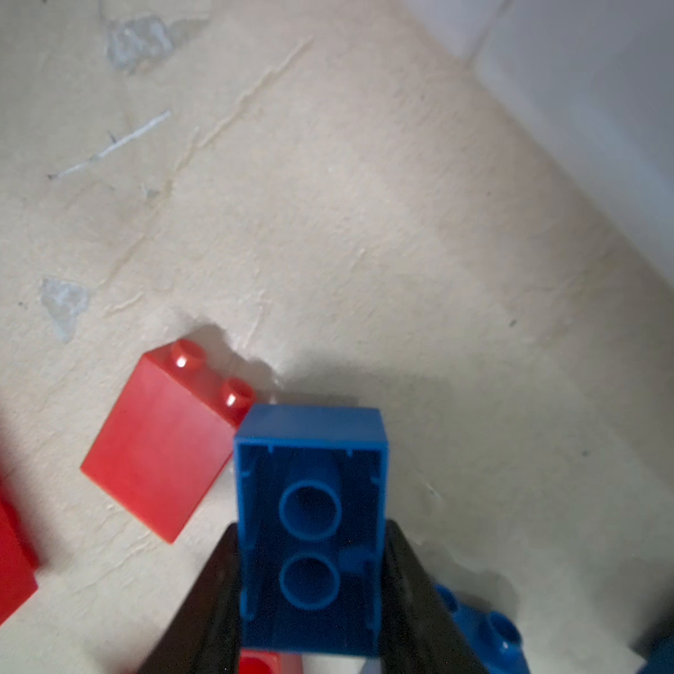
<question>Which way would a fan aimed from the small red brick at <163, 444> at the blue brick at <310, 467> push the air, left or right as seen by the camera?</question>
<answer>right</answer>
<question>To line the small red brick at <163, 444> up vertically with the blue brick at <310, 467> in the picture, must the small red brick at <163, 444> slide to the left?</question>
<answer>no</answer>
